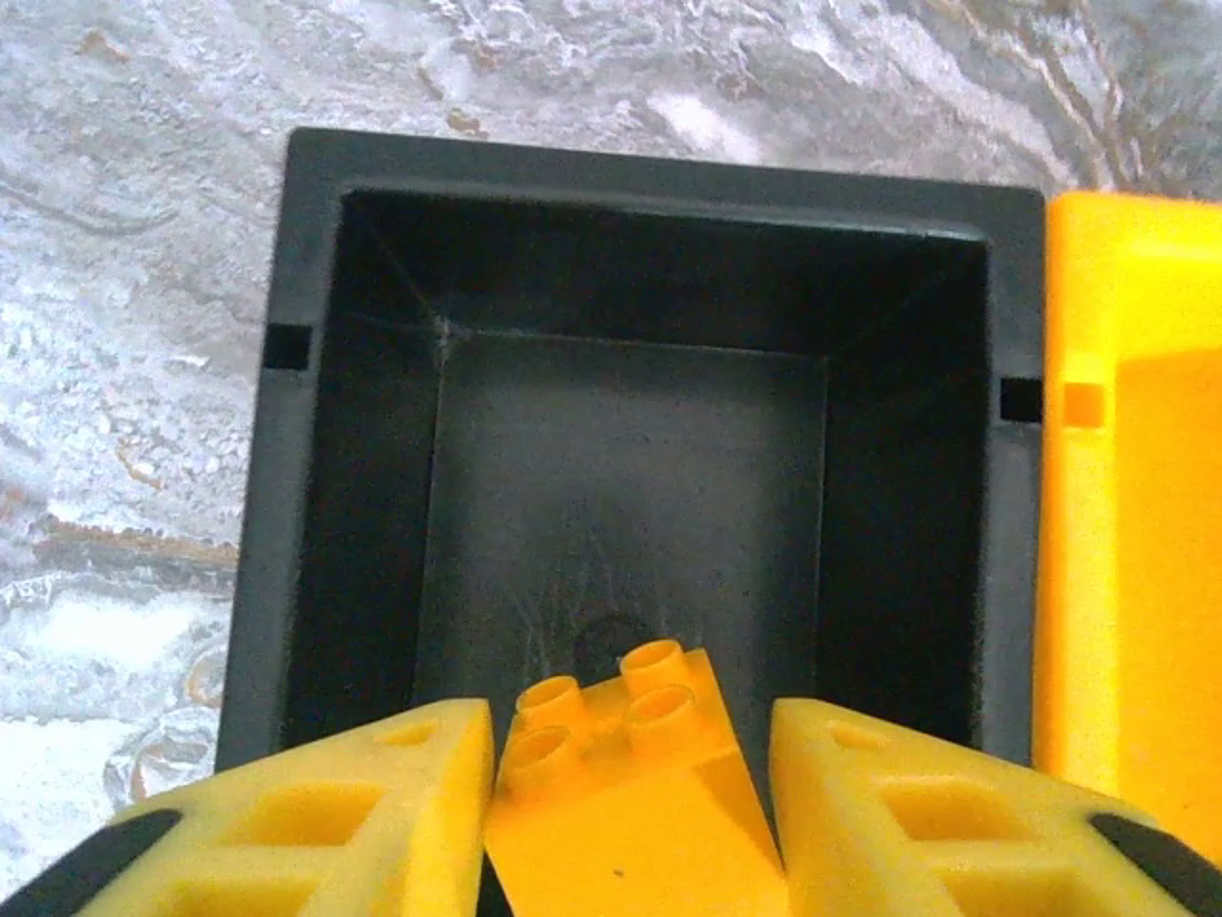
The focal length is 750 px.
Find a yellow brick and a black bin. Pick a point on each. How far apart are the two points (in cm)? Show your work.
Yellow brick: at (611, 812), depth: about 8.5 cm
Black bin: at (650, 169), depth: about 11.7 cm
Difference in the image plane: about 8.5 cm
Depth difference = 11.7 - 8.5 = 3.2 cm
Straight-line distance = sqrt(difference in the image plane^2 + depth difference^2) = sqrt(8.5^2 + 3.2^2) = 9.1 cm
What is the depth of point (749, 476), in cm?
18.9
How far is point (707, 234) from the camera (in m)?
0.123
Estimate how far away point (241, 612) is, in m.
0.108
